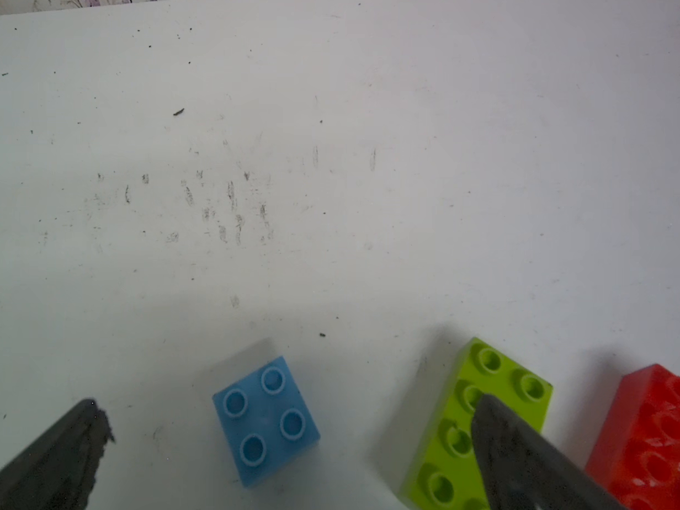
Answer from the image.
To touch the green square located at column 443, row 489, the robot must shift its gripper five centimetres to the right, five centimetres down and one centimetre forward.
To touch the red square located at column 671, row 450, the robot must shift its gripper fourteen centimetres to the right, four centimetres down and two centimetres forward.
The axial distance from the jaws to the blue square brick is three centimetres.
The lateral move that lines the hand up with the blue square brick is one centimetre to the left.
